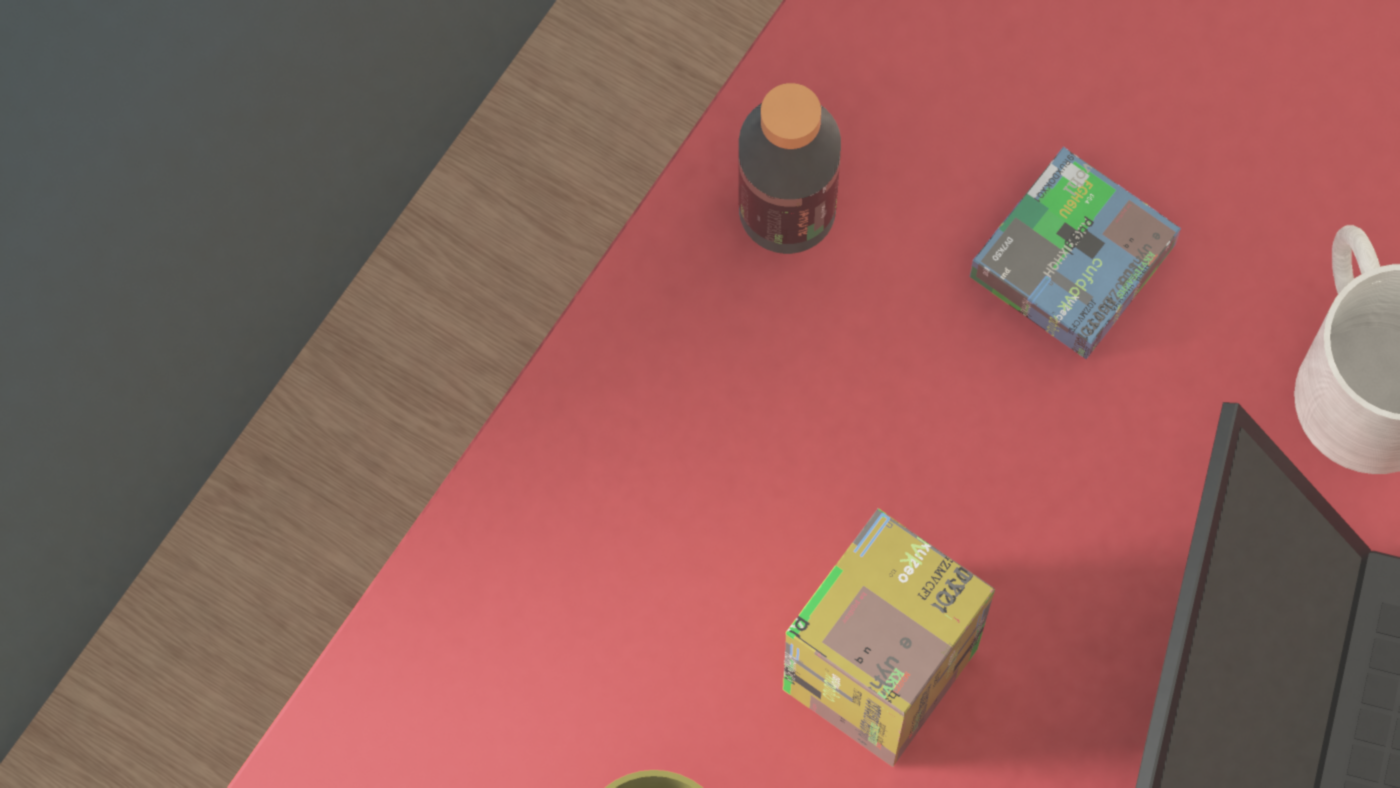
Query: How wide should I open the fingers to get around the box located at (1074, 252)?
Result: About 8 cm.
Query: I'd like to know the distance between the box located at (1074, 252) and the mug located at (1359, 362).
Result: About 16 cm.
Query: In this picture, how far from the camera is the box located at (1074, 252)?
Result: About 172 cm.
